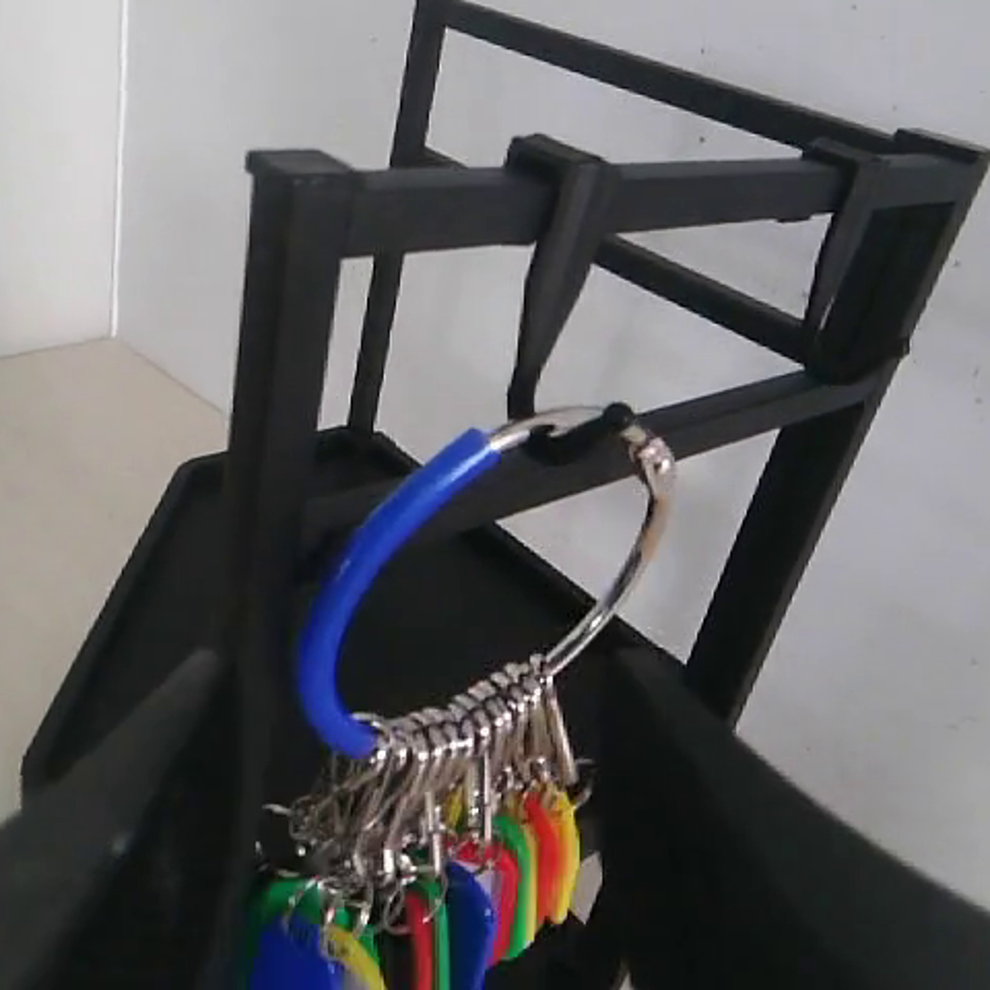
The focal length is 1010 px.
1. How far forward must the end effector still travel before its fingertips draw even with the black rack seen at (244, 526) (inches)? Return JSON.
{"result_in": 1.8}
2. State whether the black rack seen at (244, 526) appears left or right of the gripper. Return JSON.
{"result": "left"}
